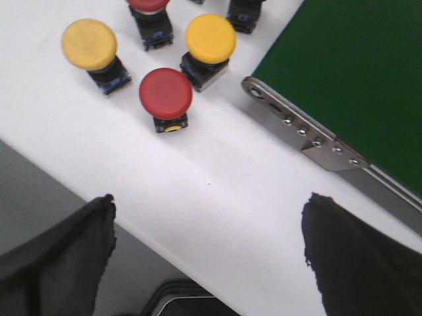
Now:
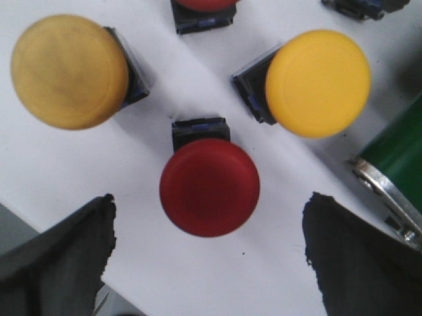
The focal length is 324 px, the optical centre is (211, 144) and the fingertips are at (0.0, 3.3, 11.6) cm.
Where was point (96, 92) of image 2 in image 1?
[102, 48]
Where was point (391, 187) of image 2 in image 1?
[264, 85]
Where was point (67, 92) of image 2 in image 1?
[89, 49]
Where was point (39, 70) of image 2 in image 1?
[75, 41]
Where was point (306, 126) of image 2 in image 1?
[208, 55]
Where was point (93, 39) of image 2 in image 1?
[100, 26]
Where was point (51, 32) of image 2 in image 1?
[80, 25]
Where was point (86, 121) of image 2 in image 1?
[98, 62]
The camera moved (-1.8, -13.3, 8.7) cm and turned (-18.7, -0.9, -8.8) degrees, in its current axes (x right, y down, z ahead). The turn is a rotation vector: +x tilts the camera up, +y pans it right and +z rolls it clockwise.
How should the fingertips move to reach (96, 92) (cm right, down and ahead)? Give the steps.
In image 1: (102, 48)
Lens distortion: small
Corrected for the turn = (102, 48) rotated by (18.7, 0.9, 8.8) degrees = (116, -103)
Shift in y = -103 − 92 = -195 px
Pixels from centre = -103 − 144 = -247 px
Depth = (focal length × move down − pixels from centre × move ahead) ÷ shift = (324 × (-13.3) − (-247) × 8.7) ÷ (-195) = (-4309.2 − (-2148.9)) ÷ (-195) = -2160.3 ÷ (-195) = 11.1 cm
Right of the camera = (x − centre x) × depth ÷ focal length = (96 − 211) × 11.1 ÷ 324 = -3.9 cm
Down from the camera = (y − centre y) × depth ÷ focal length = (92 − 144) × 11.1 ÷ 324 = -1.8 cm
Offset = (right, down, depth) − fingertips = (-3.9, -1.8, 11.1) − (0.0, 3.3, 11.6) = (-3.9, -5.1, -0.5) cm
Between the fingers? no
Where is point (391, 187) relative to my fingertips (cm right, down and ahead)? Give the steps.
In image 1: (264, 85)
Lens distortion: small
Corrected for the turn = (264, 85) rotated by (18.7, 0.9, 8.8) degrees = (294, -25)
Shift in y = -25 − 187 = -212 px
Pixels from centre = -25 − 144 = -169 px
Depth = (focal length × move down − pixels from centre × move ahead) ÷ shift = (324 × (-13.3) − (-169) × 8.7) ÷ (-212) = (-4309.2 − (-1470.3)) ÷ (-212) = -2838.9 ÷ (-212) = 13.4 cm
Right of the camera = (x − centre x) × depth ÷ focal length = (391 − 211) × 13.4 ÷ 324 = 7.4 cm
Down from the camera = (y − centre y) × depth ÷ focal length = (187 − 144) × 13.4 ÷ 324 = 1.8 cm
Offset = (right, down, depth) − fingertips = (7.4, 1.8, 13.4) − (0.0, 3.3, 11.6) = (7.4, -1.5, 1.8) cm
Between the fingers? no
